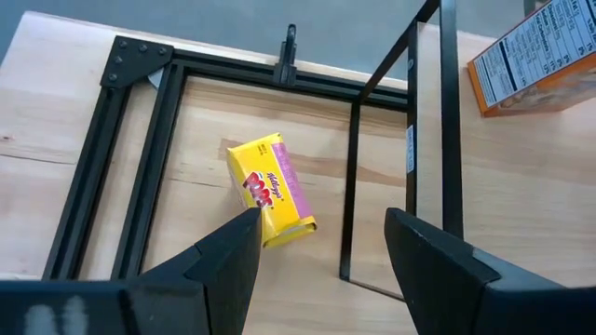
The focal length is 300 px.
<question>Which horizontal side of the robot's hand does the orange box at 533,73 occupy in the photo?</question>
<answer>right</answer>
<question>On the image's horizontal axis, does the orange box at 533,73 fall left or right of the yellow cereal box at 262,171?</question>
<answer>right</answer>
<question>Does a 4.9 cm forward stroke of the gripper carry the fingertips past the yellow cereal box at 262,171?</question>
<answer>nope</answer>
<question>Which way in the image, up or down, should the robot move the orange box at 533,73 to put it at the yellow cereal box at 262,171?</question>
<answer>down</answer>
